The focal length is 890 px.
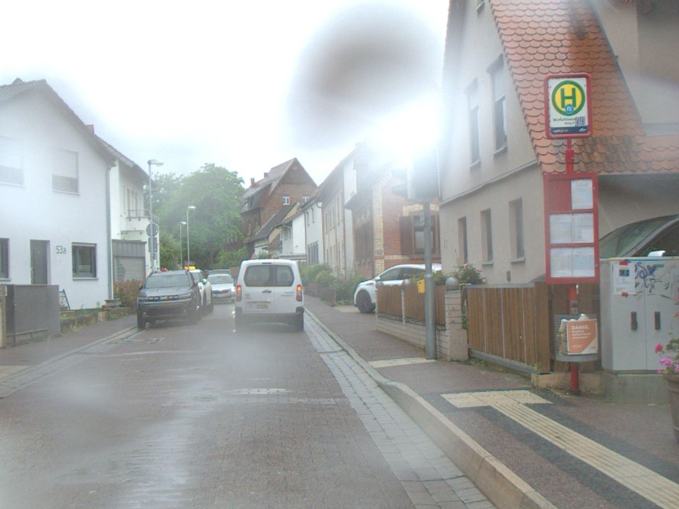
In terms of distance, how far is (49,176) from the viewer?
29.7 m

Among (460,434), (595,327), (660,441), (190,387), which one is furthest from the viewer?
(190,387)

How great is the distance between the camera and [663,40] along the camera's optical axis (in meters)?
14.1

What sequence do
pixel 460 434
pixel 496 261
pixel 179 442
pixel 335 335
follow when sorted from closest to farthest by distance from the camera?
pixel 460 434
pixel 179 442
pixel 496 261
pixel 335 335

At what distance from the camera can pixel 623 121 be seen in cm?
1407

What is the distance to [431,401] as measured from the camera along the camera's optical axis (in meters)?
8.84

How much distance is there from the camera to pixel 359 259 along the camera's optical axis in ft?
146

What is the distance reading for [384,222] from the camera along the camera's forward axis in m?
37.5

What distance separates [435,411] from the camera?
8381 millimetres

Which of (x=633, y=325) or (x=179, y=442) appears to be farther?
(x=633, y=325)

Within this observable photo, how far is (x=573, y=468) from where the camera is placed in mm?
5758

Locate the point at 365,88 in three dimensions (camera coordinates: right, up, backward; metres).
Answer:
(0.40, 2.50, -14.14)

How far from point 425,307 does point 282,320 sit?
711 centimetres

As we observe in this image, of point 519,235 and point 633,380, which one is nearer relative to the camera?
point 633,380

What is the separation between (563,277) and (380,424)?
235 centimetres

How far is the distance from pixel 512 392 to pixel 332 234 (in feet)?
169

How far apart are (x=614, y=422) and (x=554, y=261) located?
2217 millimetres

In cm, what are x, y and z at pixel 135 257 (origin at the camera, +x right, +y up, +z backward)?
(-1107, -15, -4798)

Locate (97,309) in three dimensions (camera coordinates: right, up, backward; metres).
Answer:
(-8.82, -1.93, -32.23)

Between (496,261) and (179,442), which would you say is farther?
(496,261)

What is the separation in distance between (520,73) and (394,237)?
75.5 ft

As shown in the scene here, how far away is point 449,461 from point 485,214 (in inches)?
448

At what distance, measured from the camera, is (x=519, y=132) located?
51.5ft
